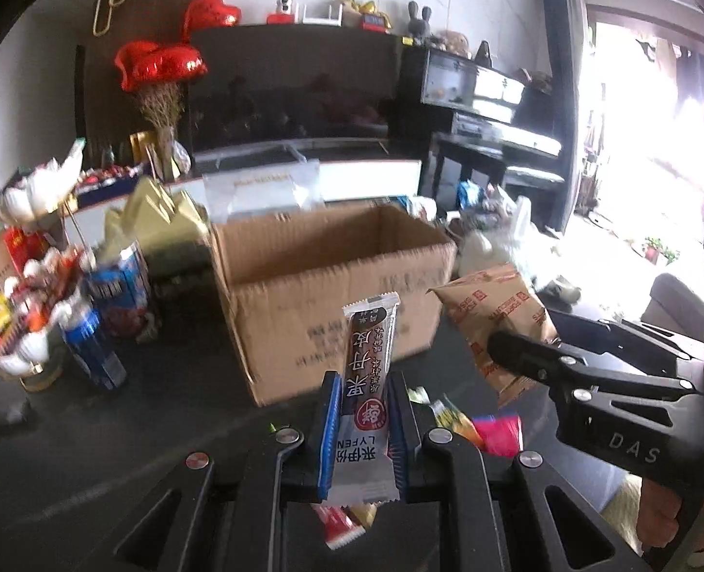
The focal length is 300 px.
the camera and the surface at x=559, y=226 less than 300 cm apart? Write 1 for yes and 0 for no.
1
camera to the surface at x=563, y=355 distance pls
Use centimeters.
10.2
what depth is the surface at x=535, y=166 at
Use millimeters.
1706
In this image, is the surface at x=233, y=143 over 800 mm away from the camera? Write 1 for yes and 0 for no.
1
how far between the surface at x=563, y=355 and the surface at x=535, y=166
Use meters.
2.196
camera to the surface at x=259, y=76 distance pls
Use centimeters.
120.9
